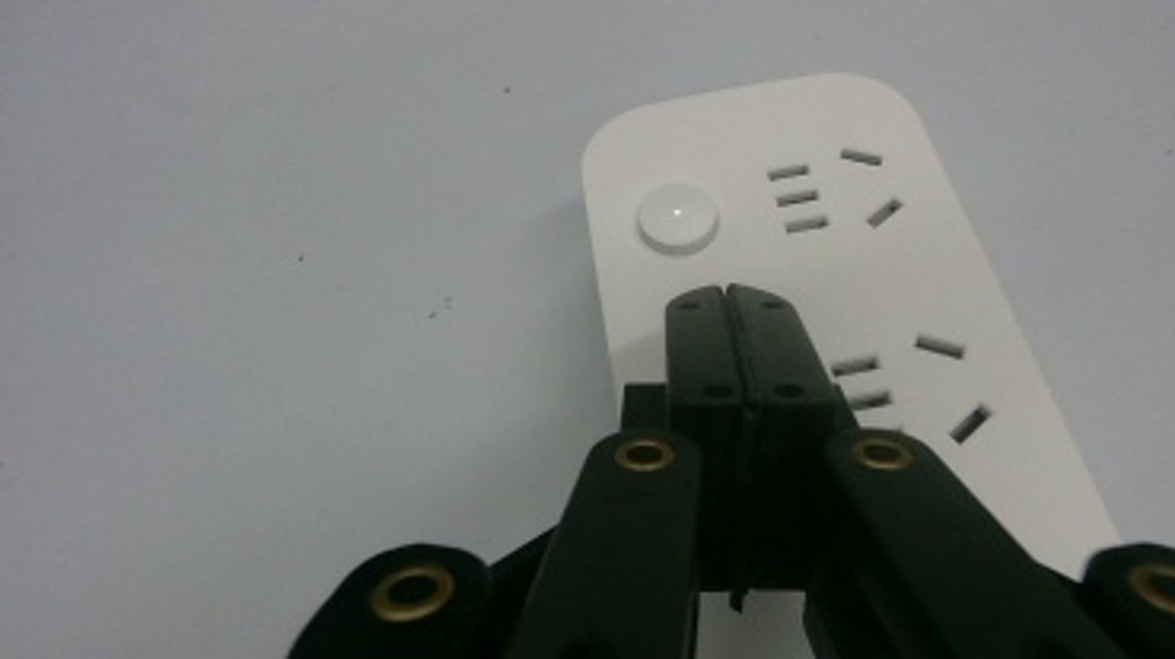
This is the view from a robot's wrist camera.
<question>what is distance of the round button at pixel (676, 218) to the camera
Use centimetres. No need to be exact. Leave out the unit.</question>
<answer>13</answer>
